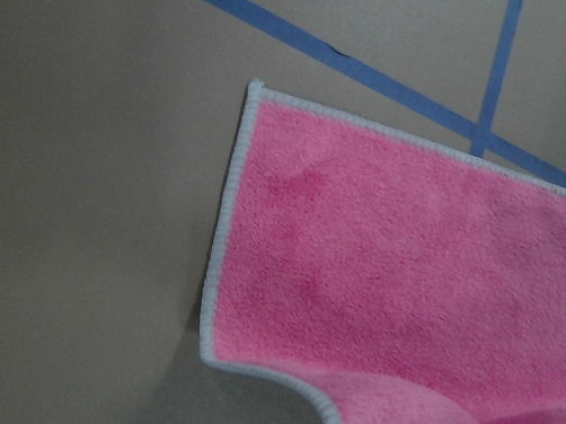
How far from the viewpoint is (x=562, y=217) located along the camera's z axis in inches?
12.26

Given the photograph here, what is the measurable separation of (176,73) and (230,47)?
2.8cm

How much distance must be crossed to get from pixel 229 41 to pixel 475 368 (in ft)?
0.711

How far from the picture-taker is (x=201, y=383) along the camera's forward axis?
238mm

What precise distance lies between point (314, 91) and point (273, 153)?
39mm

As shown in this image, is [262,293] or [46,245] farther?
[262,293]

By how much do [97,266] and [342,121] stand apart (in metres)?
0.131

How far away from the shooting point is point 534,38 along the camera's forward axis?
1.000ft

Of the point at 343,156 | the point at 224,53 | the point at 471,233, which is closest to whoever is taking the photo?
the point at 224,53

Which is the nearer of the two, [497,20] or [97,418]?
[97,418]

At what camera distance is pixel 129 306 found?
22.6 centimetres

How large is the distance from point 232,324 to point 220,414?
0.041 m

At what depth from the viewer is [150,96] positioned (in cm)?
22.7

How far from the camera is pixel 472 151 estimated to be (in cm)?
29.0

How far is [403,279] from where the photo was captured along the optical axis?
0.272 metres

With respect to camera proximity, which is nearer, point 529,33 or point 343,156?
point 343,156

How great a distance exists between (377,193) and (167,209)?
4.13 inches

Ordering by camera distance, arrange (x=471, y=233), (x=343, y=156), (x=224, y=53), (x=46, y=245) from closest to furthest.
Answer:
(x=46, y=245) → (x=224, y=53) → (x=343, y=156) → (x=471, y=233)

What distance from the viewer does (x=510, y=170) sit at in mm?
299

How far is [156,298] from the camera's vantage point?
23.0 cm

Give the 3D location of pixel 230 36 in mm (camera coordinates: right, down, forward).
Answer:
(-24, -81, 239)

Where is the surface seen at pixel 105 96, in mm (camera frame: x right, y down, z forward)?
(-75, -49, 221)

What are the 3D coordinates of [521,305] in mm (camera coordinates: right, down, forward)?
(138, 54, 302)
